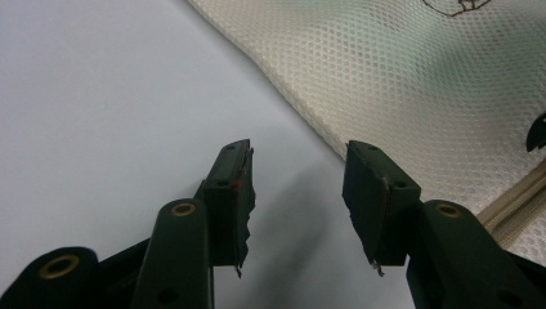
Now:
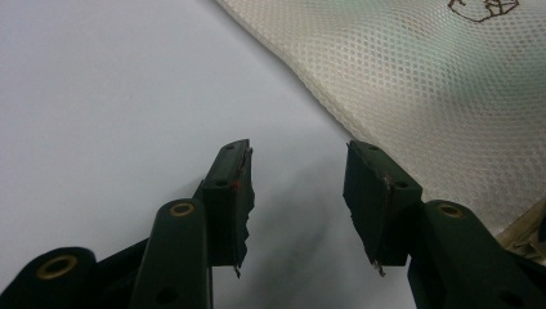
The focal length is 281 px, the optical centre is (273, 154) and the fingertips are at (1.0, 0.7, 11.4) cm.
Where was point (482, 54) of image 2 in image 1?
[452, 49]
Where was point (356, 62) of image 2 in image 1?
[321, 57]
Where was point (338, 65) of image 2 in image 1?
[303, 60]
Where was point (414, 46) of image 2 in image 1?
[382, 40]
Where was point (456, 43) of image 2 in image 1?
[427, 36]
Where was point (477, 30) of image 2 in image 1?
[449, 24]
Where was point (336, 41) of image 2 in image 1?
[301, 37]
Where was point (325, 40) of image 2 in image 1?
[290, 36]
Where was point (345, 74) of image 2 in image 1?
[310, 69]
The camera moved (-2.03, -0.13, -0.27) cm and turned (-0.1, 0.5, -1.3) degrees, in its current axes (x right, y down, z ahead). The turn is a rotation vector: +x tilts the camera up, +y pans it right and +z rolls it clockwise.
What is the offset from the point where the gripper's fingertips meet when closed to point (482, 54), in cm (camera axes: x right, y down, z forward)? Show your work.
Same point in image 1: (452, 49)
Lens distortion: small
Without the rotation = (452, 49) rotated by (0.1, -0.5, 1.3) degrees = (451, 53)
Shift in x = 451 - 482 = -31 px
Pixels from centre = 451 - 273 = 178 px
Depth = (focal length * move right - pixels from centre * move ahead) / shift = (281 * (-2.03) - 178 * (-0.27)) / (-31) = (-570.43 - (-48.06)) / (-31) = -522.37 / (-31) = 16.9 cm
Right of the camera ≈ 12.8 cm
Down from the camera ≈ -6.1 cm
Offset = (right, down, depth) - fingertips = (12.8, -6.1, 16.9) - (1.0, 0.7, 11.4) = (11.8, -6.8, 5.5) cm
Would closing now pinch that exact spot? no
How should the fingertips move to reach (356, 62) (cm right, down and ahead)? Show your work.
Same point in image 1: (321, 57)
Lens distortion: small
Without the rotation = (321, 57) rotated by (0.1, -0.5, 1.3) degrees = (321, 58)
Shift in x = 321 - 356 = -35 px
Pixels from centre = 321 - 273 = 48 px
Depth = (focal length * move right - pixels from centre * move ahead) / shift = (281 * (-2.03) - 48 * (-0.27)) / (-35) = (-570.43 - (-12.96)) / (-35) = -557.47 / (-35) = 15.9 cm
Right of the camera = (x - centre x) * depth / focal length = (356 - 273) * 15.9 / 281 = 4.7 cm
Down from the camera = (y - centre y) * depth / focal length = (62 - 154) * 15.9 / 281 = -5.2 cm
Offset = (right, down, depth) - fingertips = (4.7, -5.2, 15.9) - (1.0, 0.7, 11.4) = (3.7, -5.9, 4.5) cm
Would closing now pinch that exact spot? no
